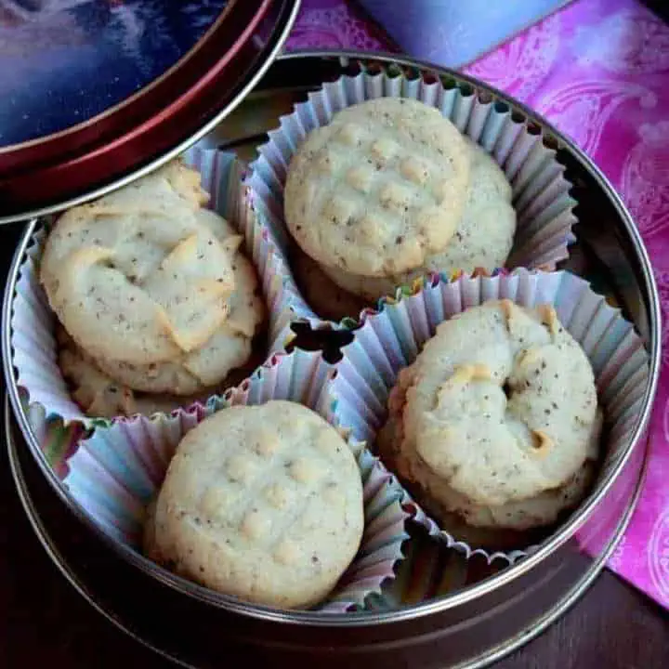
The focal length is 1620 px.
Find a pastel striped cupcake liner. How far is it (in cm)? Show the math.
Pixel: (153, 442)
Edges: (47, 439), (399, 498)
Size in pixels = sqrt((399 - 47)^2 + (498 - 439)^2) = 357 px
Real size ≈ 7.2 cm
Depth = focal length * real size / size in pixels = 1620 * 7.2 / 357 = 32.7 cm
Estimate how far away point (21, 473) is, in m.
0.347
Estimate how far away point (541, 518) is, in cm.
32.0
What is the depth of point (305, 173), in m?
0.339
